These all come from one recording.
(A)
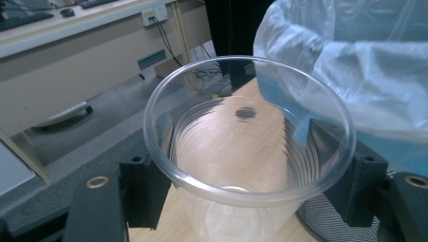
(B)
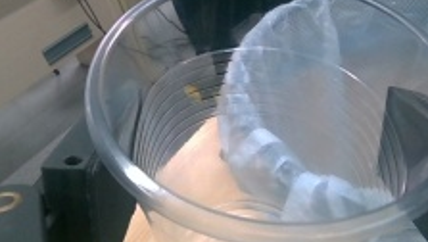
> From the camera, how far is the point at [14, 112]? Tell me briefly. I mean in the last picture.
The camera is 6.7 ft from the point at [14, 112].
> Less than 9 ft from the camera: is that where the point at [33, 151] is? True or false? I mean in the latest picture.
true
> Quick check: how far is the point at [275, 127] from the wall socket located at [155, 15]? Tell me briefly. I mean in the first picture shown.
Estimated: 4.9 ft.
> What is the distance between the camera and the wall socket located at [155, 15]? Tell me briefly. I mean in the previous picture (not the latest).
4.7 ft from the camera.
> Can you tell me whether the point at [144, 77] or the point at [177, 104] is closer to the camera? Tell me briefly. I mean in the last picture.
The point at [144, 77], it seems.
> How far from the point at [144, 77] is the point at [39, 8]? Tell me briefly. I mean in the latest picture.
roughly 5.0 ft
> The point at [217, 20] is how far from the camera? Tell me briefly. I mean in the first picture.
It's roughly 4.8 ft from the lens.
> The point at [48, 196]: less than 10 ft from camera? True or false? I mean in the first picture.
true
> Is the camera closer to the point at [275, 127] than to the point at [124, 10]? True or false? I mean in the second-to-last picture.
true
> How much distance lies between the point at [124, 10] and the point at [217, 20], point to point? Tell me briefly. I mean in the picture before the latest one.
roughly 1.8 ft
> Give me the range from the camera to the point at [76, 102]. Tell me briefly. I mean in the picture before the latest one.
Maybe 4.4 ft.
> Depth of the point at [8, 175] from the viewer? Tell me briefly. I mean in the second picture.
It's about 5.5 ft away.
